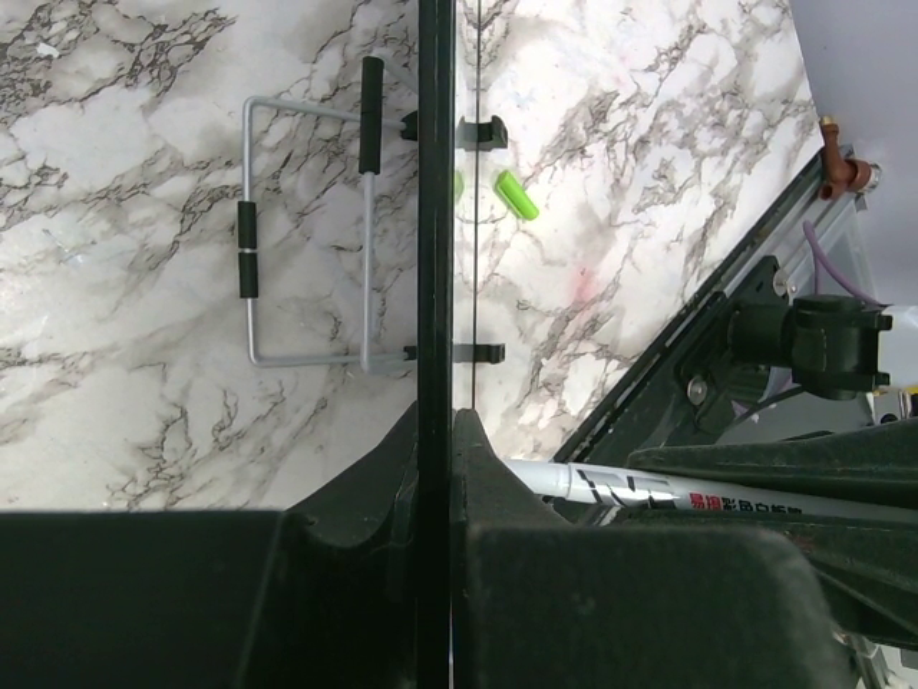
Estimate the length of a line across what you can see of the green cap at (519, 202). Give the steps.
True span: about 4.3 cm
Edge pixels: (497, 175), (533, 220)
Span in pixels = sqrt((533 - 497)^2 + (220 - 175)^2) = 58 px
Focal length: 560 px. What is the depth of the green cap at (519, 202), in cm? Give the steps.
Depth = focal length * true span / span in pixels = 560 * 4.3 / 58 = 41.5 cm
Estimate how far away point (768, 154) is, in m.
0.604
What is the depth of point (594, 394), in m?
0.493
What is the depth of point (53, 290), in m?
0.275
